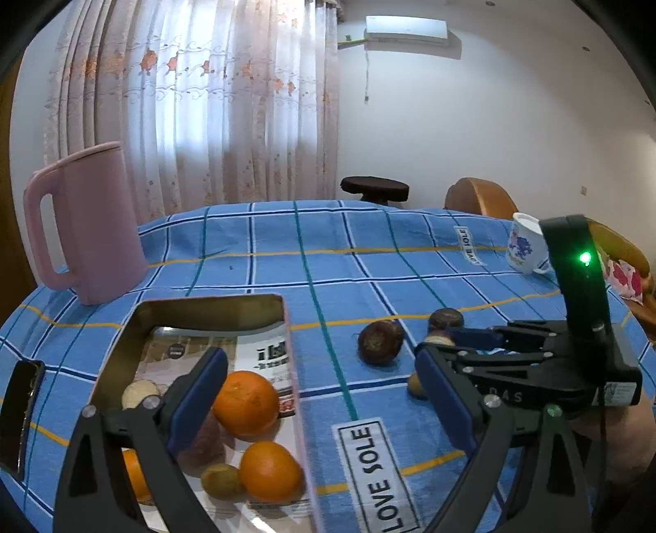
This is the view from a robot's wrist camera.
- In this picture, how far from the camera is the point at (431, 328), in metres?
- Maybe 0.239 m.
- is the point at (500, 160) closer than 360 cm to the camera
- Yes
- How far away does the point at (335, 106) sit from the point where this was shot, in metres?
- The point at (335, 106) sits about 2.035 m away.
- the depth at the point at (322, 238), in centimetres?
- 39.6 cm from the camera.
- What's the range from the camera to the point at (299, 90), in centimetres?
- Maybe 156.4 cm.
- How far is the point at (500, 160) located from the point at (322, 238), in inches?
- Close to 100.8 in.
